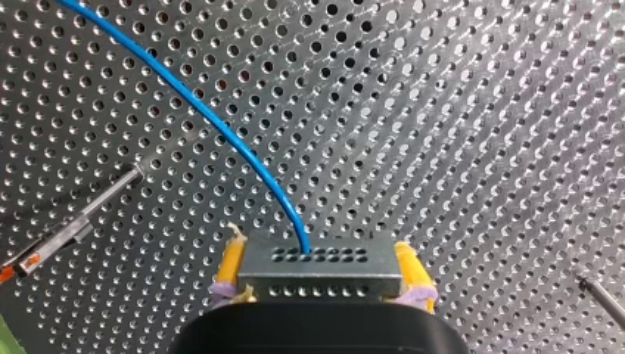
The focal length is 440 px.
Between the connector seen at <319, 276> and the perforated table seen at <479, 111>, the more distant from the lens is the perforated table.
A string stretched from the connector seen at <319, 276> to the perforated table seen at <479, 111> would measure 27.3 centimeters.
Measured from the camera, the surface at <348, 155> is 35.7 centimeters away.
